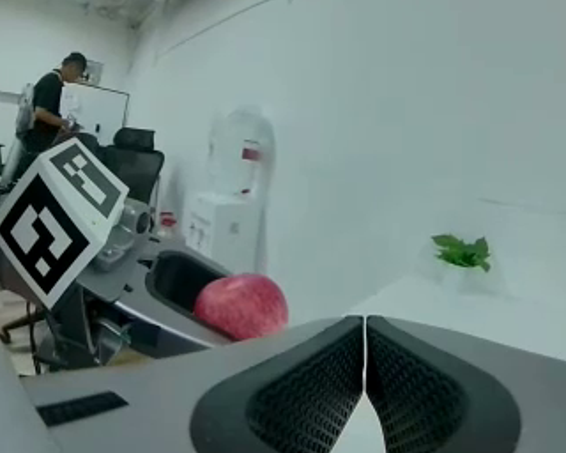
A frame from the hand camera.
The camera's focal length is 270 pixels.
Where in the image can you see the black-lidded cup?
The camera can't see the black-lidded cup from here.
Give the pixel coordinates of the apple.
(241, 307)
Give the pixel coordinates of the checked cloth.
I don't see any checked cloth in this image.
